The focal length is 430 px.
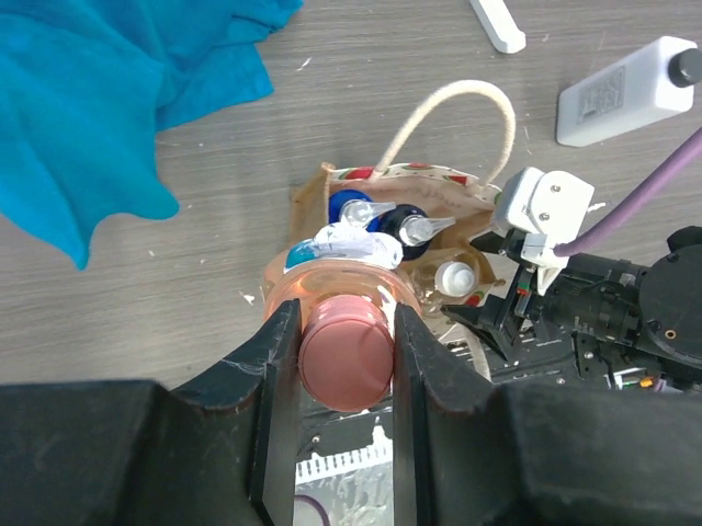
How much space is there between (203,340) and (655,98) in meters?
0.562

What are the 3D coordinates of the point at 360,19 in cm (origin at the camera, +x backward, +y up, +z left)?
(-53.8, 31.0, -1.2)

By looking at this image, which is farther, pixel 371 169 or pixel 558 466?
pixel 371 169

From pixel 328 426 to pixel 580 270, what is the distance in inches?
14.27

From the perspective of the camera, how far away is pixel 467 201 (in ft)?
1.579

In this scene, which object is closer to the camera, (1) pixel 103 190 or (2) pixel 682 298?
(2) pixel 682 298

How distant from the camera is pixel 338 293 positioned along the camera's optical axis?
0.486 feet

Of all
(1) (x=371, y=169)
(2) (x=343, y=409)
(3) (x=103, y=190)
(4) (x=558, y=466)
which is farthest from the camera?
(1) (x=371, y=169)

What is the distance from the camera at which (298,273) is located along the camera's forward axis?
0.516ft

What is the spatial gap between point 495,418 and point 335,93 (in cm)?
54.0

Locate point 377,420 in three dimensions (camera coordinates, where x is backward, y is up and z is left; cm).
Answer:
(-54.7, -19.8, -3.4)

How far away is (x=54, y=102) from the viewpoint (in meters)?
0.179

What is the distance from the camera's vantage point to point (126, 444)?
38 mm

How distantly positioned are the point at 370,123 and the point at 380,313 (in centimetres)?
45.2

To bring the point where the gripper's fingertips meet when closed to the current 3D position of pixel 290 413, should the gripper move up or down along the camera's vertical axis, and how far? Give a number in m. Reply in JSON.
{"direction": "down", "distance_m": 0.024}

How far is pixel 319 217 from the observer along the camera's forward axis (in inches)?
15.47

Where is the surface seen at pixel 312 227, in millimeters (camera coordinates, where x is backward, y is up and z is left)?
(-422, 37, 38)

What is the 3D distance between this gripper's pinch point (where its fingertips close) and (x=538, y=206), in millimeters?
159

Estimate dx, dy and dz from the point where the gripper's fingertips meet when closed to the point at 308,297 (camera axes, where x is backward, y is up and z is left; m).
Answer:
(-0.002, 0.006, 0.013)

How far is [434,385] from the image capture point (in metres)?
0.080

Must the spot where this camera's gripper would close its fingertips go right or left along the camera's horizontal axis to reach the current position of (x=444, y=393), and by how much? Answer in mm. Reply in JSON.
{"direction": "right", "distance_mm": 19}

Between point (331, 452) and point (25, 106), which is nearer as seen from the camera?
point (25, 106)

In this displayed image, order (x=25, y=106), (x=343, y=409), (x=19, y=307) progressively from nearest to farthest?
(x=343, y=409) < (x=25, y=106) < (x=19, y=307)

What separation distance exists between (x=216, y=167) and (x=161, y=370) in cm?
24.6

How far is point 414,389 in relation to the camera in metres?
0.089

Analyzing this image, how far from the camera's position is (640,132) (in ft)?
2.057

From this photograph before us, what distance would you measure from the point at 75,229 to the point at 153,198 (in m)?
0.055
